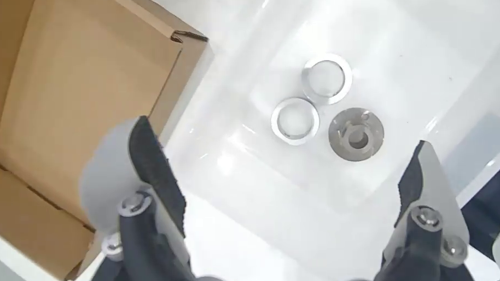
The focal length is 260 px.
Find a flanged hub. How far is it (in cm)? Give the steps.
Location: (355, 135)
Opposite edges: (328, 134), (383, 134)
Size in pixels = 383 − 328 = 55 px
Actual size ≈ 5.5 cm
Distance = focal length × actual size ÷ size in pixels = 260 × 5.5 ÷ 55 = 26.0 cm
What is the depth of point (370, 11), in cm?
24.6
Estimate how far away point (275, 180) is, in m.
0.30
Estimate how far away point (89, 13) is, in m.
0.27
